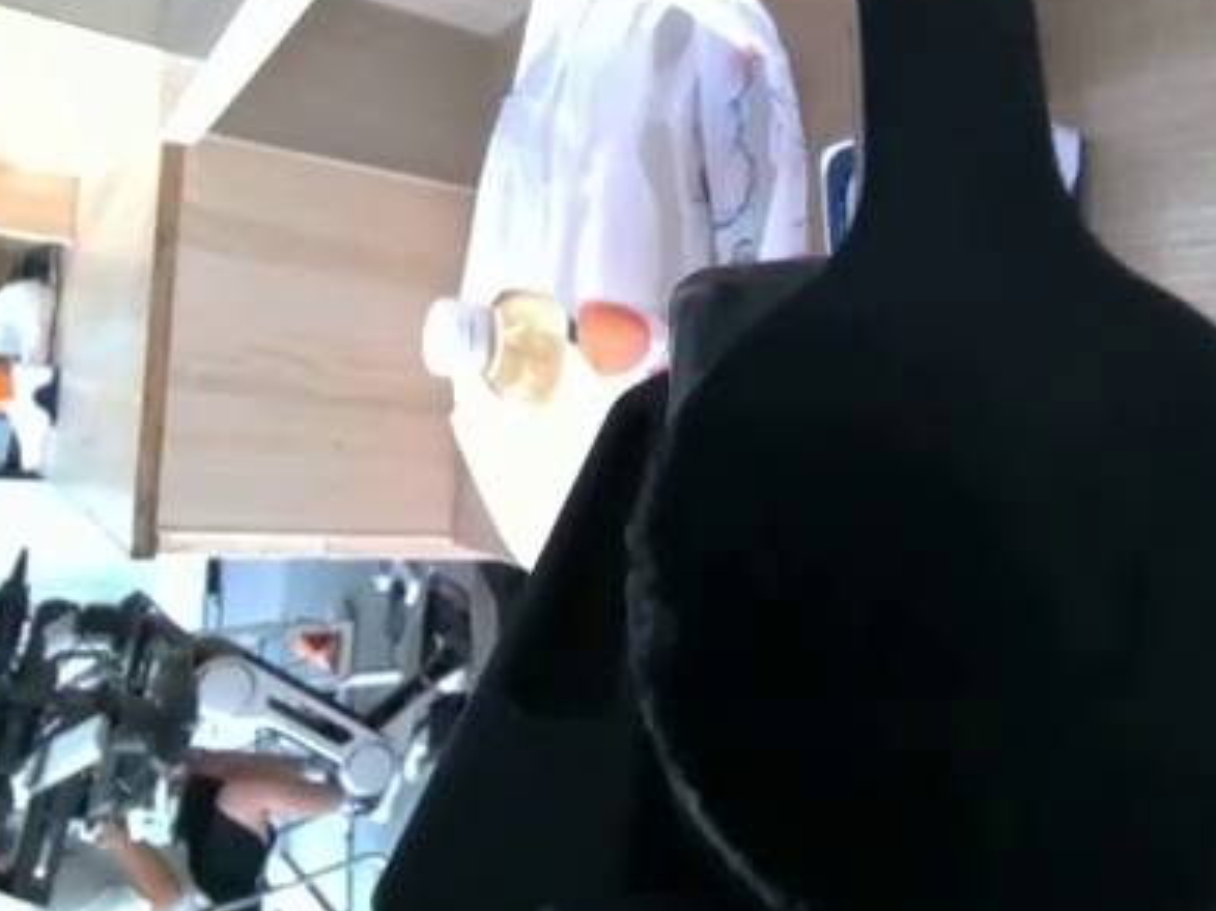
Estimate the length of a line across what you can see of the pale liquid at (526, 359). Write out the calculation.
Physical size ≈ 5.6 cm
Edge pixels: (522, 401), (533, 293)
Apparent size = √((533 - 522)² + (401 - 293)²) = 109 px
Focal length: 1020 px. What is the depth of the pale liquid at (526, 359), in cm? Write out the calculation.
Distance from the camera = focal length × physical size / apparent size = 1020 × 5.6 / 109 = 52.4 cm
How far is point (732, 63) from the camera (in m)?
0.611
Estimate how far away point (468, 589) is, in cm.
211.5
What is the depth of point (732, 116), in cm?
61.6
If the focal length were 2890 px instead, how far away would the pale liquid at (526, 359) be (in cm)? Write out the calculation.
Distance from the camera = focal length × physical size / apparent size = 2890 × 5.6 / 109 = 148.5 cm
